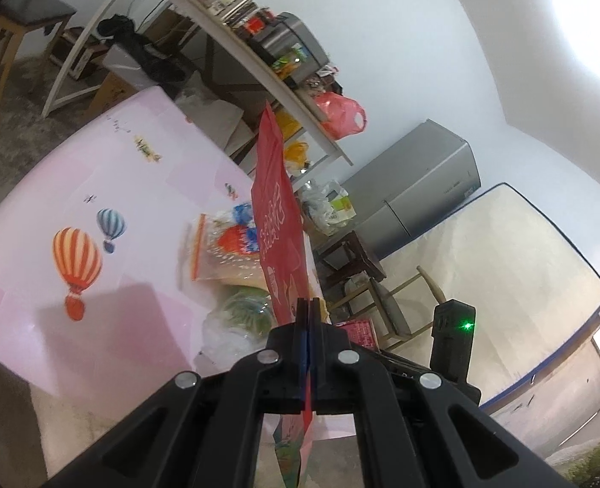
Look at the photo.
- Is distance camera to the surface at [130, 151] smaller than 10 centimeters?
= no
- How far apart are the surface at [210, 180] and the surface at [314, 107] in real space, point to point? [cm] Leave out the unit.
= 50.3
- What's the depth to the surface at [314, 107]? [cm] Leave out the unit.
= 81.2
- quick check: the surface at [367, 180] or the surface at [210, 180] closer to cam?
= surface at [210, 180]
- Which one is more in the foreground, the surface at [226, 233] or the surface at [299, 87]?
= surface at [226, 233]
